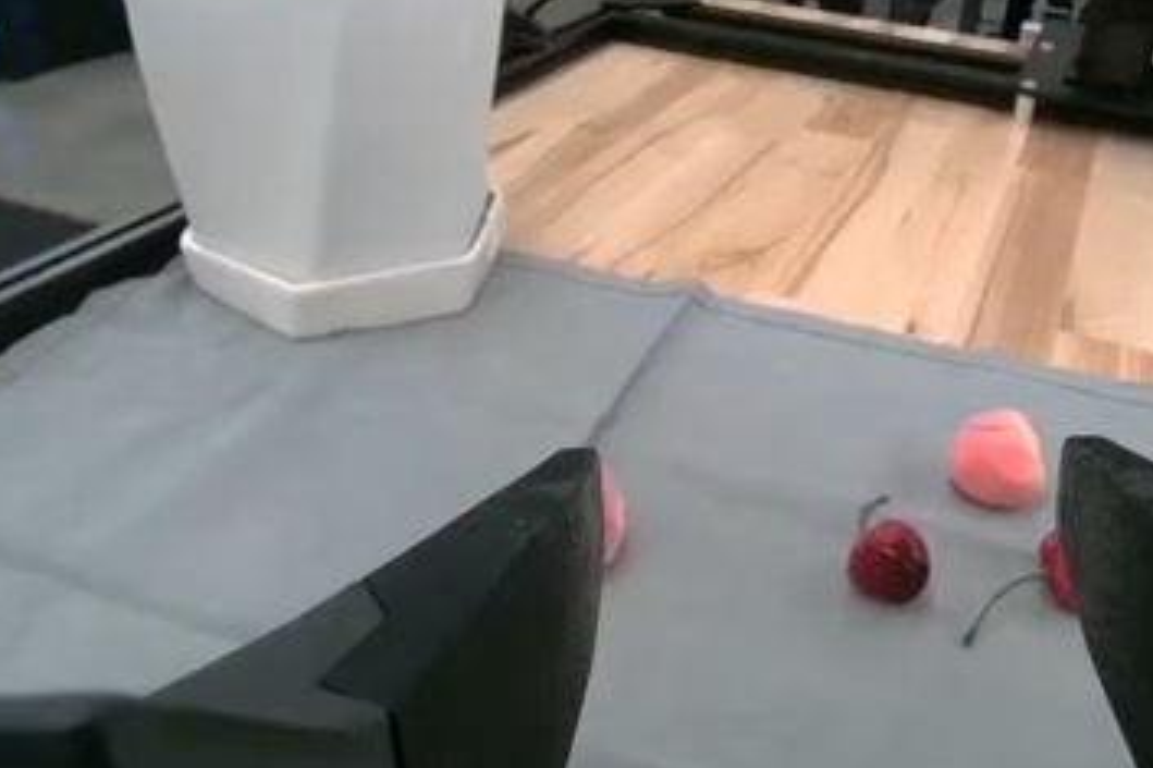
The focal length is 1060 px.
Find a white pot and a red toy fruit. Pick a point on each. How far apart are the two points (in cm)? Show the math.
White pot: at (315, 76), depth ~ 35.5 cm
Red toy fruit: at (890, 553), depth ~ 30.3 cm
Offset in the image plane ~ 23.7 cm
Depth offset = 35.5 - 30.3 = 5.2 cm
Distance = sqrt(offset in the image plane**2 + depth offset**2) = sqrt(23.7**2 + 5.2**2) = 24.3 cm
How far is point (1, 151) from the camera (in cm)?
268.2
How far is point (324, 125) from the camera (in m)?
0.365
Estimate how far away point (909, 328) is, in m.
0.454
